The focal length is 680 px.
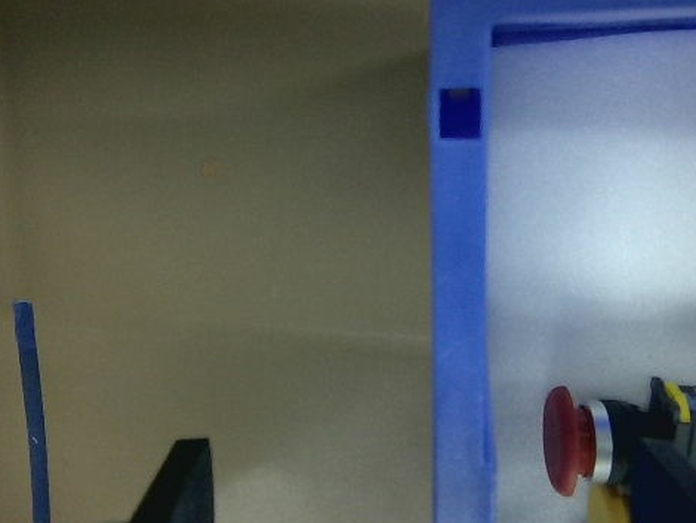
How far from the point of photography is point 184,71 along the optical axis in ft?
0.918

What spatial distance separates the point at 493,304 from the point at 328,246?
7.5cm

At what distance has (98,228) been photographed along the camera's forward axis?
30.6 cm

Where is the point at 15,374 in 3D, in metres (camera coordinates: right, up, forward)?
(-0.161, -0.054, 0.335)

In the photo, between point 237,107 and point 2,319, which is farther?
point 2,319

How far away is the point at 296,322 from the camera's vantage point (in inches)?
11.96

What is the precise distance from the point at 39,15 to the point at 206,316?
145 mm

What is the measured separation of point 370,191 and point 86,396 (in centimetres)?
17.1

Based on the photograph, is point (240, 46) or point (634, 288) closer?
point (634, 288)

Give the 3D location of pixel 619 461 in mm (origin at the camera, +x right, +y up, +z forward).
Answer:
(92, -67, 233)

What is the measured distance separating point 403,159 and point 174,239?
0.107m

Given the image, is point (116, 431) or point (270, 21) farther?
point (116, 431)

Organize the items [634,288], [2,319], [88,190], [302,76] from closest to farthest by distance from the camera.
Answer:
[634,288], [302,76], [88,190], [2,319]

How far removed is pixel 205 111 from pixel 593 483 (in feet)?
0.699

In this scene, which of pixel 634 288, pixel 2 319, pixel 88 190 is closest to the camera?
pixel 634 288

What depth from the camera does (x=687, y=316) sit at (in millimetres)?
250

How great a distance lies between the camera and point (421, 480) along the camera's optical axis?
0.316 m

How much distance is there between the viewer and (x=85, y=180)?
0.300 meters

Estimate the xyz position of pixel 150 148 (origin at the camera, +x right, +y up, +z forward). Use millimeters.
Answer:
(-84, 48, 291)

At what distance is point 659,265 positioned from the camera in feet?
0.808

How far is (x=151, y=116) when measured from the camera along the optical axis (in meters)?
0.287

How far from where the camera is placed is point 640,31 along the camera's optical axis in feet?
0.739

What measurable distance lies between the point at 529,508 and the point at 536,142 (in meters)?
0.148
